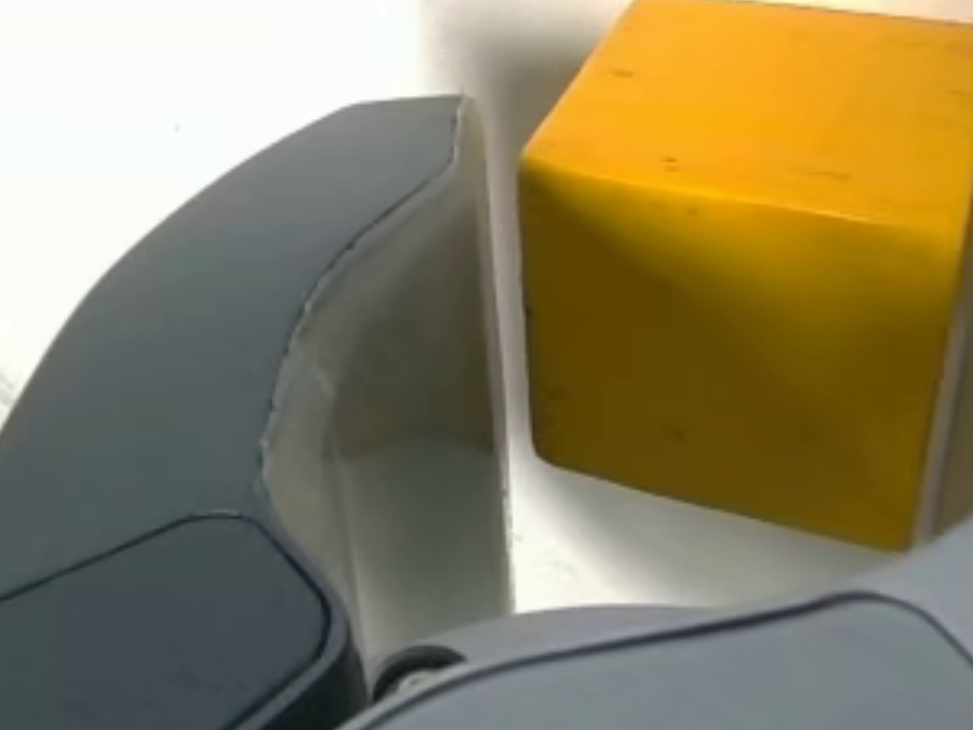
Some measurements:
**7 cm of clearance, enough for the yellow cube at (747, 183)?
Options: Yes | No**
Yes

